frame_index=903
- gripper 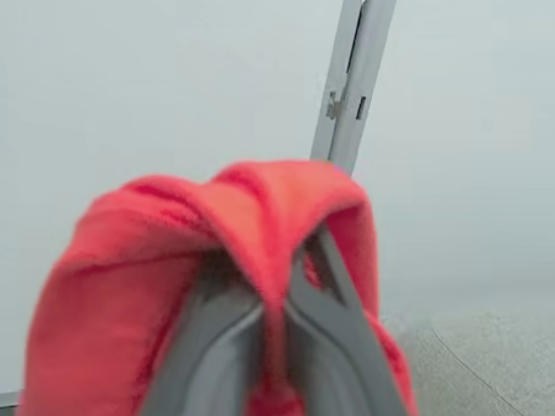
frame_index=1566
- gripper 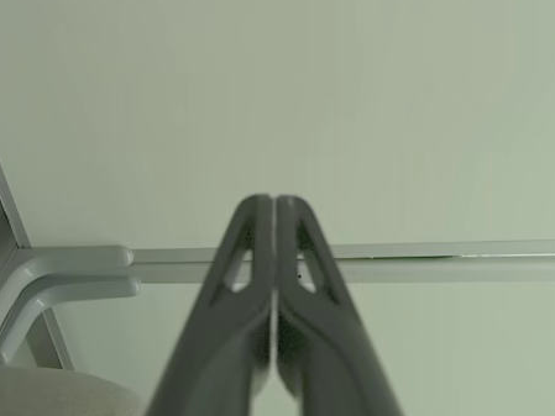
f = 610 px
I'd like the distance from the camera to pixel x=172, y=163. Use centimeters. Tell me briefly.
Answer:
Roughly 83.9 cm.
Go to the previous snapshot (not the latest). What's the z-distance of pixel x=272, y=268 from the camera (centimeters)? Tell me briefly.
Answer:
The depth is 8.1 cm.
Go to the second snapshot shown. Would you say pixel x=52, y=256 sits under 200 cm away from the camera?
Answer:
Yes
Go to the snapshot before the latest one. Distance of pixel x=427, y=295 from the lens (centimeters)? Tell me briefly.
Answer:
About 105.0 cm from the camera.
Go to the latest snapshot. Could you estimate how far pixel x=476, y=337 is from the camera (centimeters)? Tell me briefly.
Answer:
About 102.5 cm.
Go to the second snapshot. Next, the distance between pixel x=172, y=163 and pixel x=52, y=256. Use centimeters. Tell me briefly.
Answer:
My estimate is 26.7 cm.
